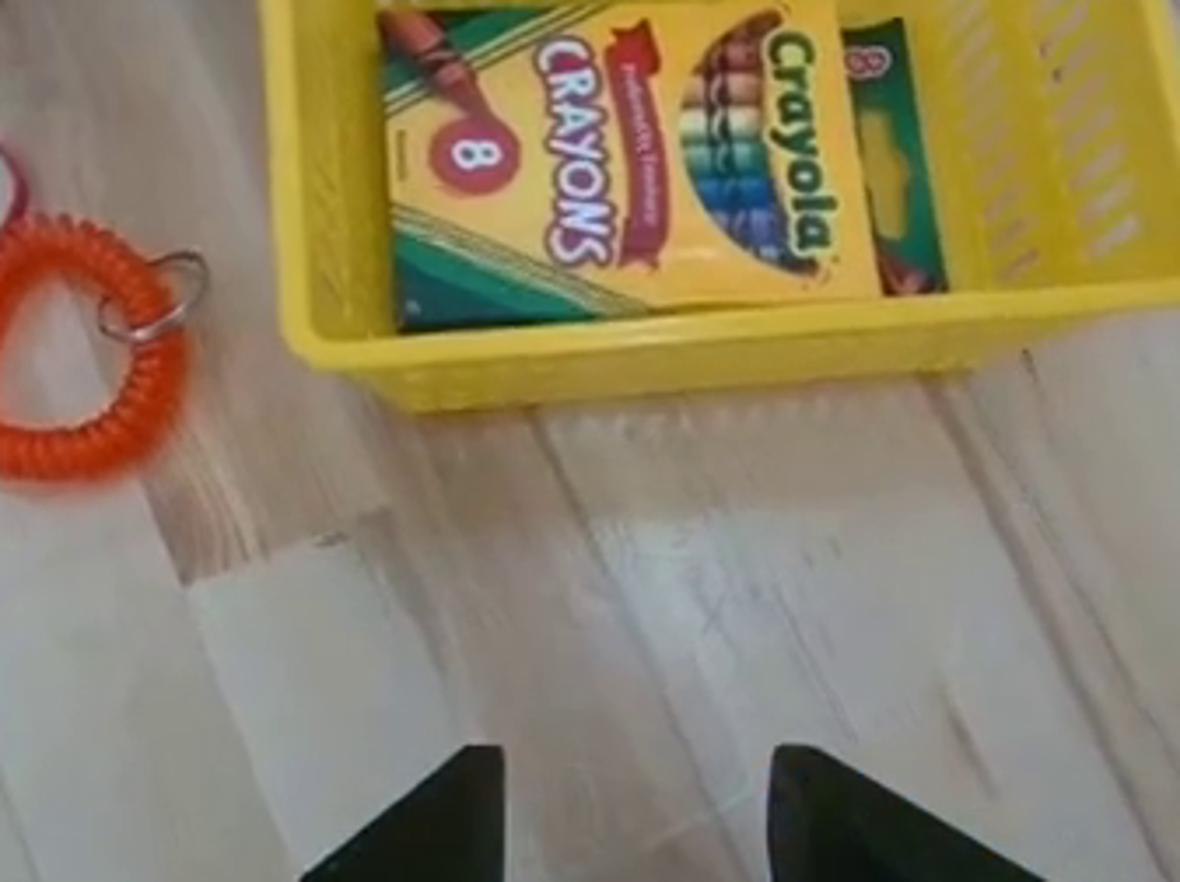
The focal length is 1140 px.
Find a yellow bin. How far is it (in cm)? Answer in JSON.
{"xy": [1055, 89], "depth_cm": 21.5}
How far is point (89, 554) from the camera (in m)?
0.222
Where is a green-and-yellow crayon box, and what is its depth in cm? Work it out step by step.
Location: (625, 169)
Endpoints: (388, 173), (857, 146)
Size in pixels = √((857 − 388)² + (173 − 146)²) = 470 px
Physical size ≈ 9.6 cm
Distance = focal length × physical size / size in pixels = 1140 × 9.6 / 470 = 23.3 cm
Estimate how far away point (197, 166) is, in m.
0.239
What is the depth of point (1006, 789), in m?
0.224
